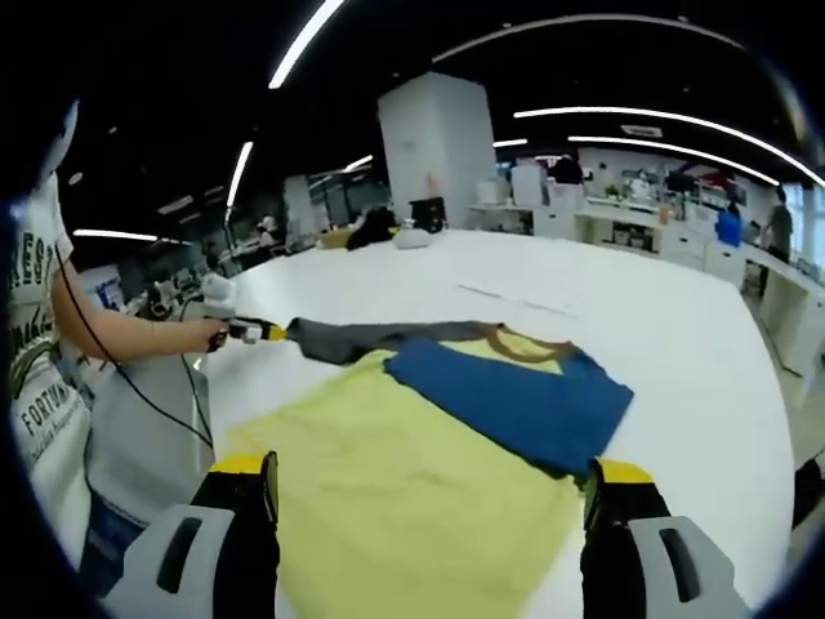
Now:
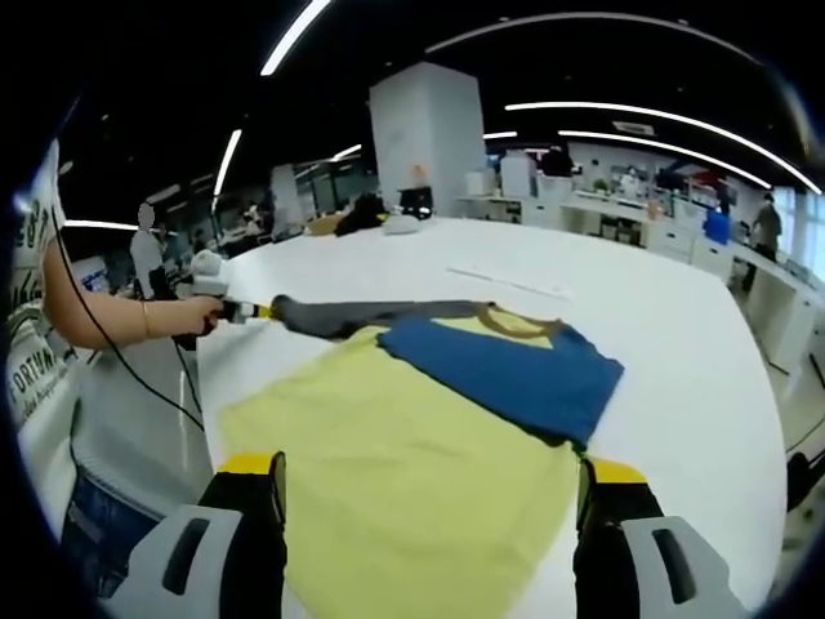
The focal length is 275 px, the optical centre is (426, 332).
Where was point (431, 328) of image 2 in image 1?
[438, 352]
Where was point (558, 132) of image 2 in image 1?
[568, 138]
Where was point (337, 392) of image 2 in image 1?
[343, 419]
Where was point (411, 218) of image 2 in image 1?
[422, 231]
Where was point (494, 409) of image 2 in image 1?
[498, 440]
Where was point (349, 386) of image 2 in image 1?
[356, 412]
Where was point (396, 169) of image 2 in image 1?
[408, 179]
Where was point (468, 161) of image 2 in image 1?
[479, 170]
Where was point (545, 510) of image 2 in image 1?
[543, 543]
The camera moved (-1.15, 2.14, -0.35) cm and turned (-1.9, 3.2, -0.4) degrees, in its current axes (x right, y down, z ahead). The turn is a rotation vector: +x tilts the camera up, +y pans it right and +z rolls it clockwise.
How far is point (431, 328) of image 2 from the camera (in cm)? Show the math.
Match in image 1: (438, 352)
Lens distortion: small
Without the rotation = (438, 352) rotated by (1.9, -3.2, 0.4) degrees = (423, 343)
Parallax in y = 343 - 328 = 15 px
Pixels from centre = 343 - 332 = 11 px
Depth = (focal length · move down - pixels from centre · move ahead) / parallax = (275 · 2.14 - 11 · (-0.35)) / 15 = (588.5 - (-3.85)) / 15 = 592.35 / 15 = 39.5 cm
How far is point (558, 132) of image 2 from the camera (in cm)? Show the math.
Match in image 1: (568, 138)
Lens distortion: too large to triangulate
Estimated depth ≈ 395.7 cm
